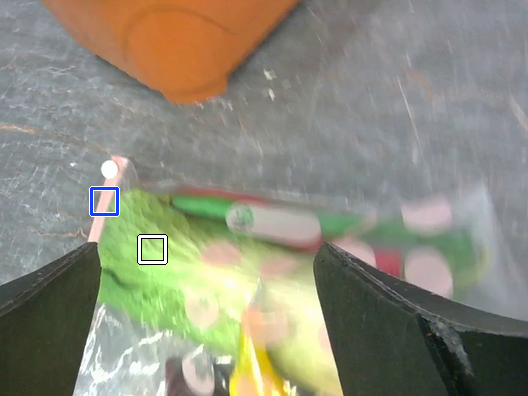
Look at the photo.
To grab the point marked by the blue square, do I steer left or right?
Left

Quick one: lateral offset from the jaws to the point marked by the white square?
Left 0.039 m

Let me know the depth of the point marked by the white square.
0.260 m

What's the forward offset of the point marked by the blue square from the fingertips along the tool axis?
0.137 m

